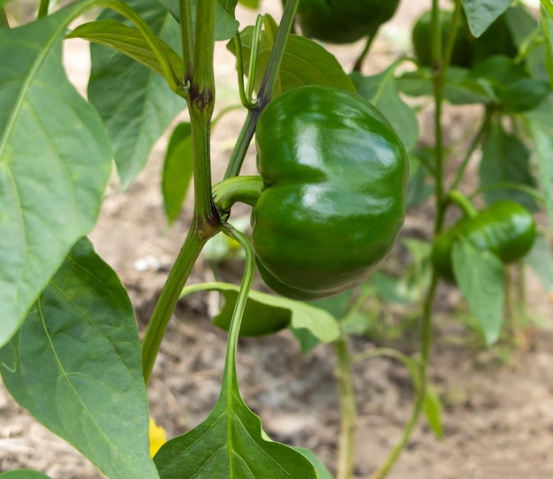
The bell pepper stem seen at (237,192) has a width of 11 mm.
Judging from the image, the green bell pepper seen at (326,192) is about 83 mm long.
